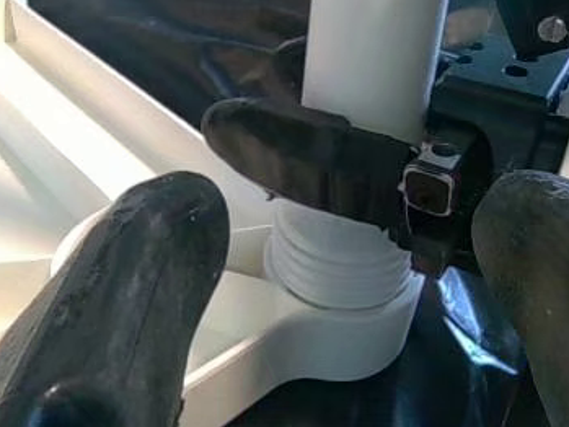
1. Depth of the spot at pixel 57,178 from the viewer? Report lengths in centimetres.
26.2cm
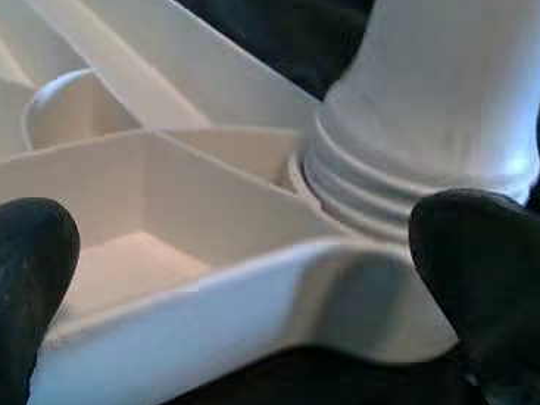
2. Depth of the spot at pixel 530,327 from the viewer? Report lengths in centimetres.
7.8cm
